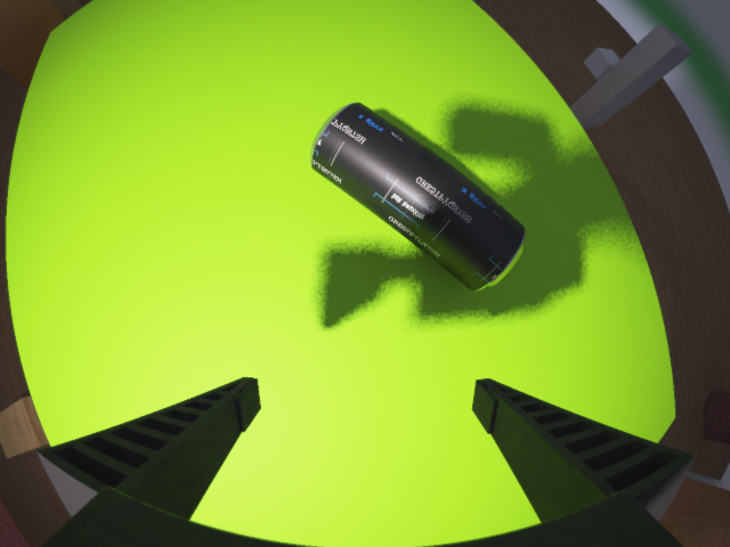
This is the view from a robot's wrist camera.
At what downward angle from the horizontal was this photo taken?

About 80 deg.

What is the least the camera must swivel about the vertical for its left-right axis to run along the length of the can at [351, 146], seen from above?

About 37 deg.

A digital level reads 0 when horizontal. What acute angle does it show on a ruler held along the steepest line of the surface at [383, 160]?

About 21 deg.

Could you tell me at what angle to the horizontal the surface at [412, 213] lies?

About 52 deg.

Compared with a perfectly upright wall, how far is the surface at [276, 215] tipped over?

About 90 deg.

